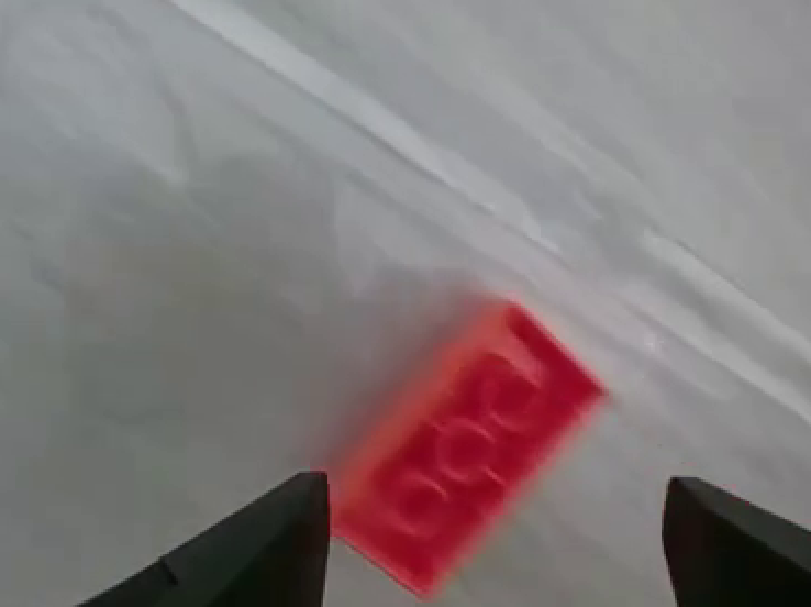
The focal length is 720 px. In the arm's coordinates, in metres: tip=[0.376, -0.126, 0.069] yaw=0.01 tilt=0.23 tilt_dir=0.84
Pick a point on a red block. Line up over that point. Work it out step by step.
Red block: pixel (429, 478)
Going straight down, the gripper lands at: (449, 433)
Offset right in the picture ≈ -0.005 m
Offset up in the picture ≈ -0.010 m
Picture right, in the arm's axes = (cos(yaw), sin(yaw)) = (cos(0.01), sin(0.01)) = (1.000, 0.010)
Picture up, in the arm's axes = (-sin(yaw), cos(yaw)) = (-0.010, 1.000)
Move = offset right * picture right + offset up * picture up = -0.005 * (1.000, 0.010) + (-0.010) * (-0.010, 1.000) = (-0.005, -0.010) m
Target = tip + move = (0.376, -0.126) + (-0.005, -0.010) = (0.371, -0.136) m
Distance to move = sqrt((-0.005)^2 + (-0.010)^2) = 0.011 m
Lined up before the move (within 0.02 m)? 0.011 < 0.02, so yes
